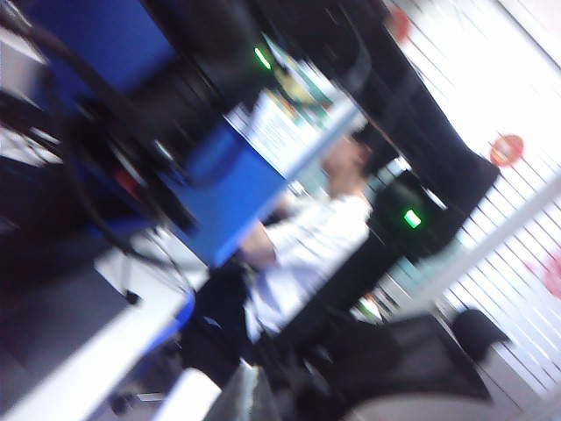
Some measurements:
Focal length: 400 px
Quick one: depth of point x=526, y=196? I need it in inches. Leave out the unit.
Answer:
70.5
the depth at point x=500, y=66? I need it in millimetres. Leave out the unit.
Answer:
1684
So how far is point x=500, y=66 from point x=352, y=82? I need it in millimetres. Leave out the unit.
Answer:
1722
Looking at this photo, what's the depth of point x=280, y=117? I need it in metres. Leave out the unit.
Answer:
0.717
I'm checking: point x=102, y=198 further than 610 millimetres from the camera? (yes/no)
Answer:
no
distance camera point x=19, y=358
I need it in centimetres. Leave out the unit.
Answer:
32.0
